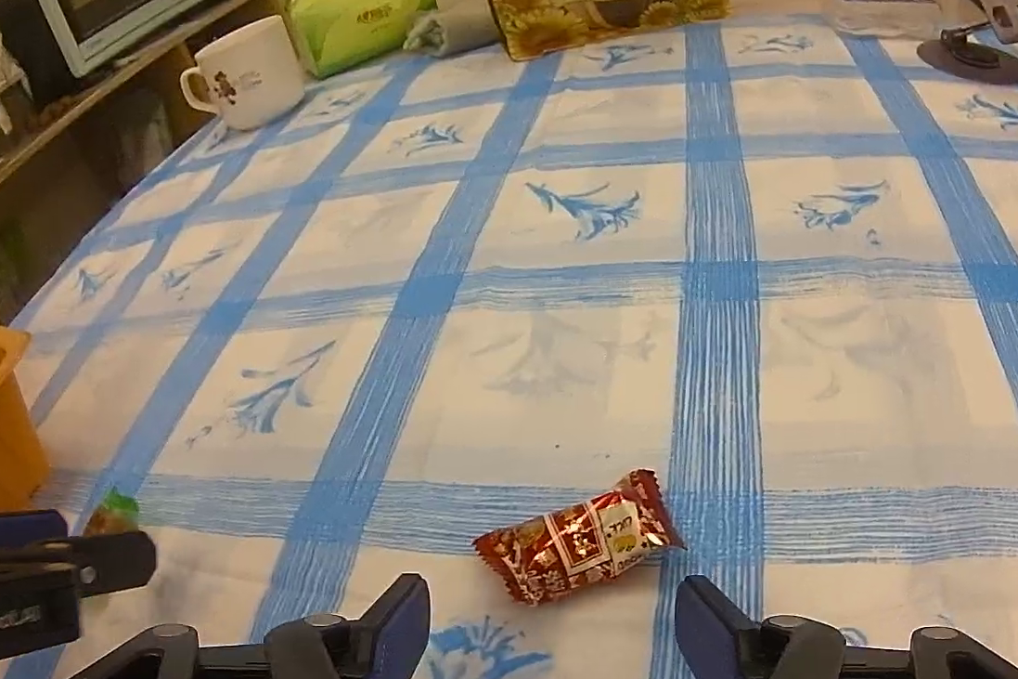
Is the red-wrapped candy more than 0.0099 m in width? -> yes
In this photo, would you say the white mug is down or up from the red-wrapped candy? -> up
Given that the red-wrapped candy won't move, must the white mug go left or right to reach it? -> right
